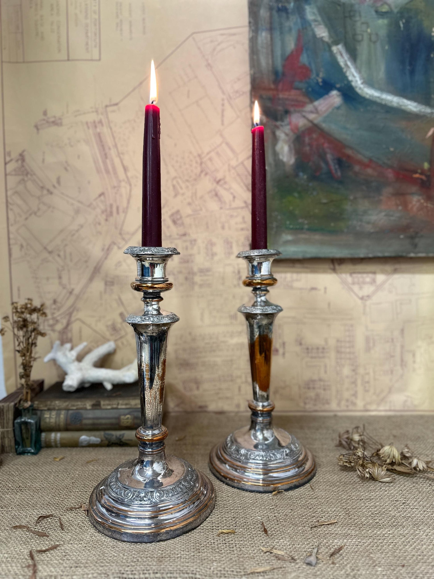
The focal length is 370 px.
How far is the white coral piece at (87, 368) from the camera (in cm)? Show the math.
Edge pixels: (43, 360), (137, 360)
Actual span ≈ 22.7 cm
Span in the image = 137 - 43 = 94 px
Distance from the camera = focal length · actual span / span in the image = 370 · 22.7 / 94 = 89.4 cm
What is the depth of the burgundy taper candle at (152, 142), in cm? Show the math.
Edge pixels: (151, 61), (151, 246)
Actual span ≈ 27.8 cm
Span in the image = 246 - 61 = 185 px
Distance from the camera = focal length · actual span / span in the image = 370 · 27.8 / 185 = 55.6 cm
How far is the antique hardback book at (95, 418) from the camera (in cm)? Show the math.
Edge pixels: (40, 420), (141, 418)
Actual span ≈ 22.2 cm
Span in the image = √((141 - 40)² + (420 - 418)²) = 101 px
Distance from the camera = focal length · actual span / span in the image = 370 · 22.2 / 101 = 81.3 cm
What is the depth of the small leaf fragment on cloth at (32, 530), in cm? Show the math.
Edge pixels: (12, 525), (48, 535)
Actual span ≈ 5.6 cm
Span in the image = √((48 - 12)² + (535 - 525)²) = 37 px
Distance from the camera = focal length · actual span / span in the image = 370 · 5.6 / 37 = 56.0 cm
